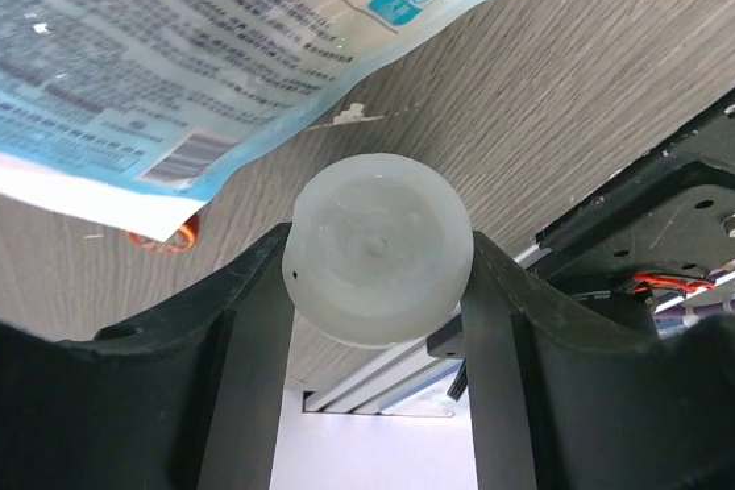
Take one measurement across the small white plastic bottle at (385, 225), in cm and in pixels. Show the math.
Real size: about 4.8 cm
Edge pixels: (358, 346), (401, 156)
Size in the image = sqrt((401 - 358)^2 + (346 - 156)^2) = 195 px
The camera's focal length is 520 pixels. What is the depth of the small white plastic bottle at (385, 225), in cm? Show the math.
Depth = focal length * real size / size in the image = 520 * 4.8 / 195 = 12.8 cm
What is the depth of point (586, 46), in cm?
13.3
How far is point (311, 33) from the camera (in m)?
0.11
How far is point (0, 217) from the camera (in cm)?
18.5
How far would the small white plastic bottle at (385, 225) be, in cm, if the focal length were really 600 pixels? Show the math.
Depth = focal length * real size / size in the image = 600 * 4.8 / 195 = 14.8 cm
